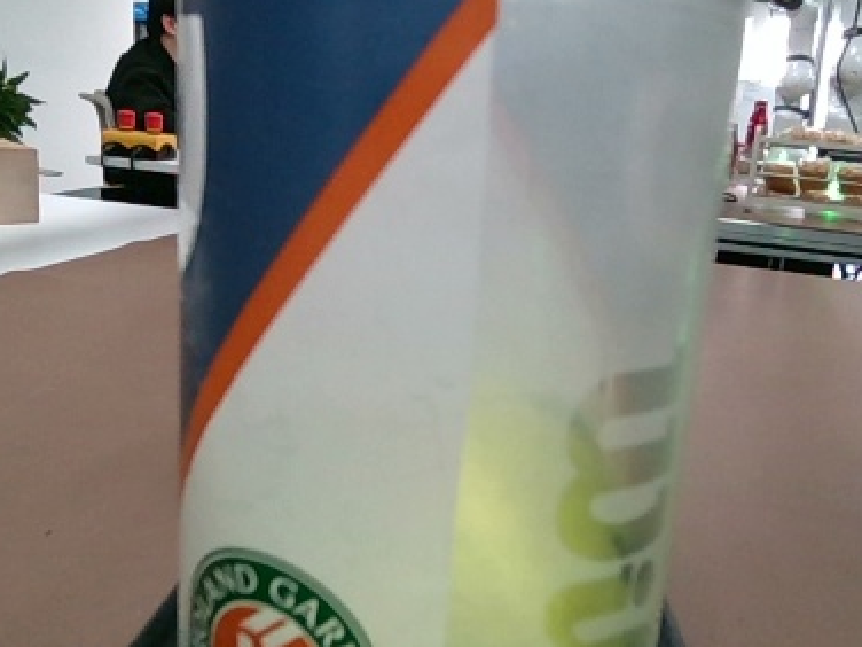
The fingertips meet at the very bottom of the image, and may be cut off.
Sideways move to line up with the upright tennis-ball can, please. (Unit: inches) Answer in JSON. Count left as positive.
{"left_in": -0.3}
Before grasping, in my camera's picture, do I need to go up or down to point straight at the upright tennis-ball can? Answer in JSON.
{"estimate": "up"}
